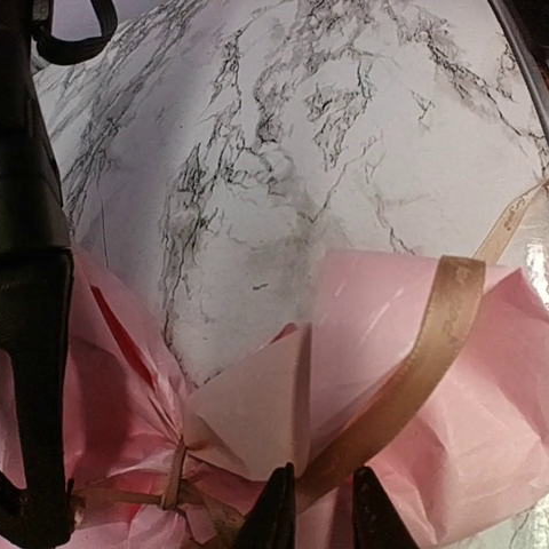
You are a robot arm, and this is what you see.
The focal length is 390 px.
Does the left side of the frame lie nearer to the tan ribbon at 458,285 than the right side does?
no
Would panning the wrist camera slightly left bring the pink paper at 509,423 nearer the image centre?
no
